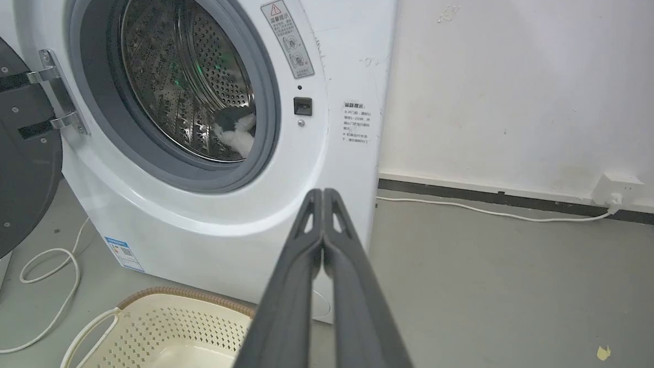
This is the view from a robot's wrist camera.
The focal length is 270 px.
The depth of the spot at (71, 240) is 31 in.
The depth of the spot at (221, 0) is 11 in.
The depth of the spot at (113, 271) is 27 in.
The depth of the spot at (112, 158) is 19 in.
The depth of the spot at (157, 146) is 19 in.
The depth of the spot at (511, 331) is 23 in.
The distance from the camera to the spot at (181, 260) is 22 in.
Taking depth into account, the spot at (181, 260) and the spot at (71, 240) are 21 in apart.
